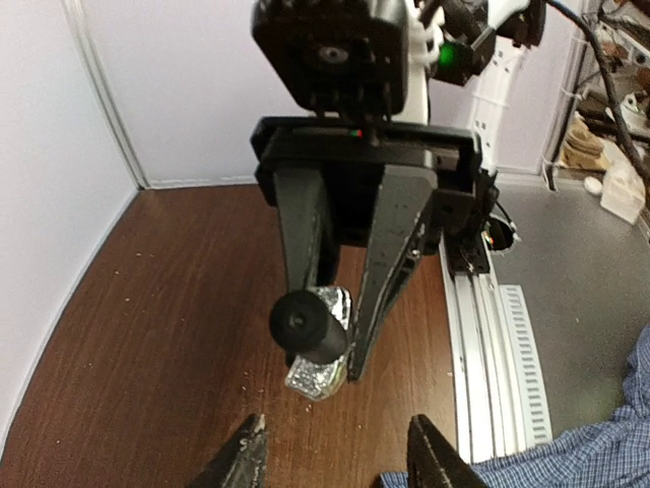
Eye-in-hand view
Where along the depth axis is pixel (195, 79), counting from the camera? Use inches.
24.1 inches.
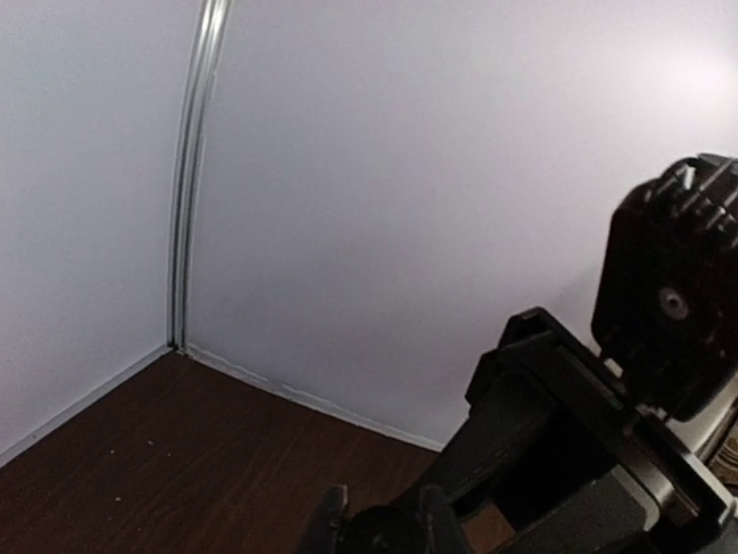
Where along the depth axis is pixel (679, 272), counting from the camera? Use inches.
2.5 inches.
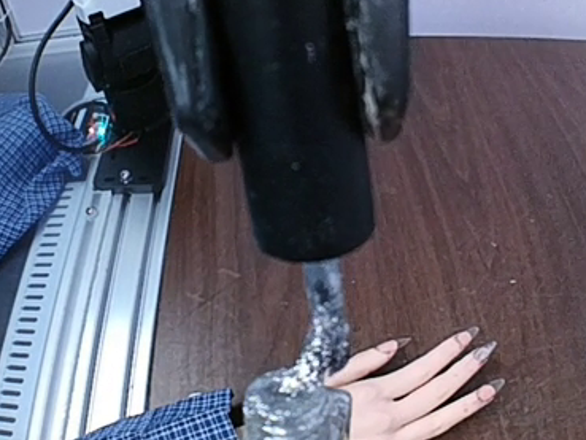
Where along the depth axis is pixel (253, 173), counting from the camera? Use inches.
2.4 inches.
